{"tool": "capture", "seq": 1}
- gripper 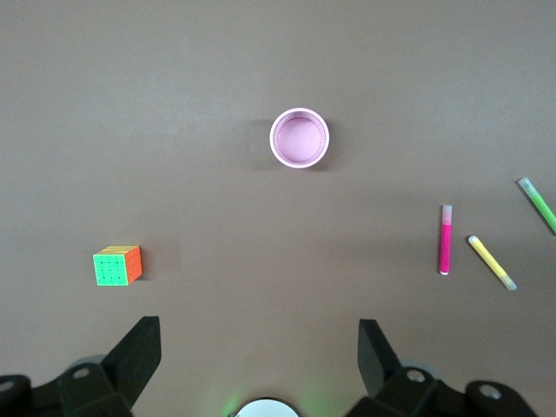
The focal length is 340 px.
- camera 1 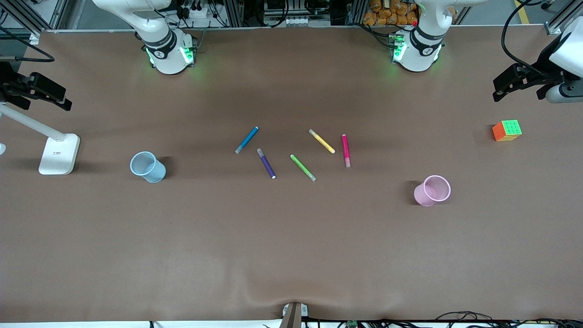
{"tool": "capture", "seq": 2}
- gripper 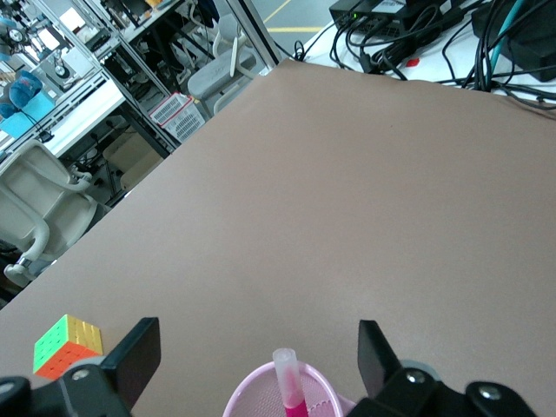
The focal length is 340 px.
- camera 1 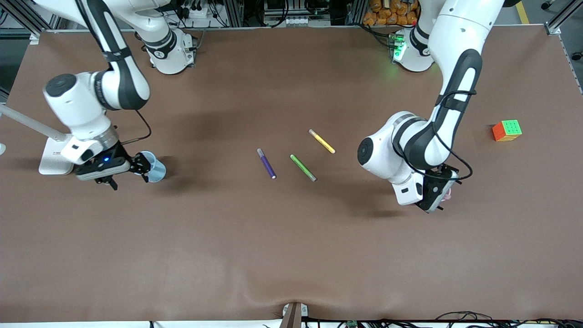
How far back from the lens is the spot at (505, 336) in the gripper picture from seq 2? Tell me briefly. 259mm from the camera.
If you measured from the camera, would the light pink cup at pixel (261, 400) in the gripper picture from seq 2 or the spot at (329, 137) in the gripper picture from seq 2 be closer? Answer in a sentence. The light pink cup at pixel (261, 400) in the gripper picture from seq 2 is nearer.
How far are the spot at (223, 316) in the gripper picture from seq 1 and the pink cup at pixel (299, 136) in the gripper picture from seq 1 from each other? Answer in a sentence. It's about 385mm.
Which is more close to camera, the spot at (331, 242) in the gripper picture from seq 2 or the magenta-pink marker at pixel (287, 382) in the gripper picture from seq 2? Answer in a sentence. It's the magenta-pink marker at pixel (287, 382) in the gripper picture from seq 2.
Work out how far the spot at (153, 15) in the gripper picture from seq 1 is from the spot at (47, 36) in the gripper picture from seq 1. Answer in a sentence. It's about 197mm.
